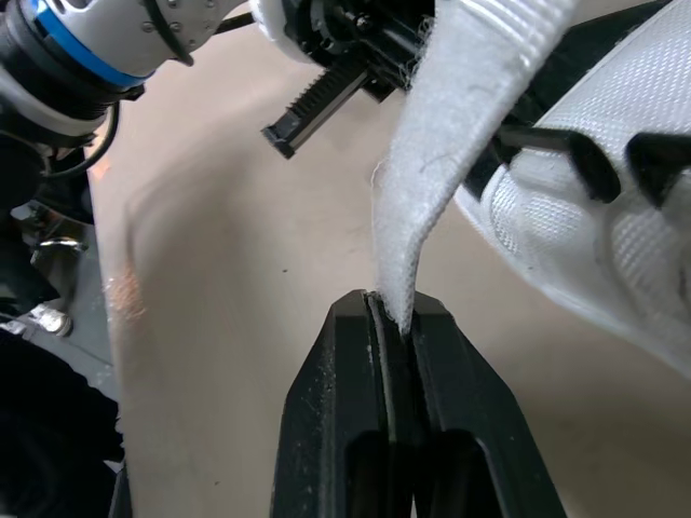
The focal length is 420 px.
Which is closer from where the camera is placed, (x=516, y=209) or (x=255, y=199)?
(x=516, y=209)

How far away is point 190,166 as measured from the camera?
29.3cm

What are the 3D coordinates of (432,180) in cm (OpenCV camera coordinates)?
(1.4, -1.3, 6.9)

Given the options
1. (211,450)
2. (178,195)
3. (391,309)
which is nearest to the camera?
(391,309)

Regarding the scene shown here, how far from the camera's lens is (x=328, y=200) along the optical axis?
7.22 inches

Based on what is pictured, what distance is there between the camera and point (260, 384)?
14.5 centimetres

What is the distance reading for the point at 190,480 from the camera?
0.458 ft

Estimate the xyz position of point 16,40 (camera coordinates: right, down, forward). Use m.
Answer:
(-0.146, -0.097, 0.184)

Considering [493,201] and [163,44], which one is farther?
[163,44]

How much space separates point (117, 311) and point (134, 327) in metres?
0.027

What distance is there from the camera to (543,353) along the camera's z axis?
0.329ft

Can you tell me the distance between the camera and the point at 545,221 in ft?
0.306

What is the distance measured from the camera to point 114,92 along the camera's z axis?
0.204 metres

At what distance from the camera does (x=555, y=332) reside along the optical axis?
0.102m

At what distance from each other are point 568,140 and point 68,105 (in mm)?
225

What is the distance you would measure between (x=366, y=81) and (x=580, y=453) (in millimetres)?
137

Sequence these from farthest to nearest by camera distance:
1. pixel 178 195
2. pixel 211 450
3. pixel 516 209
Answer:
1. pixel 178 195
2. pixel 211 450
3. pixel 516 209

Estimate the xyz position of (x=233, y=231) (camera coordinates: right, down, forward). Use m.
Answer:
(-0.058, -0.015, 0.212)

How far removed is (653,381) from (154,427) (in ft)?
0.543

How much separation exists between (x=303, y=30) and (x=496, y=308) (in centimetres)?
11.4

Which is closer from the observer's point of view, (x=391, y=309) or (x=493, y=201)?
(x=391, y=309)

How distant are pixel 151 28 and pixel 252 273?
114 millimetres

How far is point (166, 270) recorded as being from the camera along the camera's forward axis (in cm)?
22.9
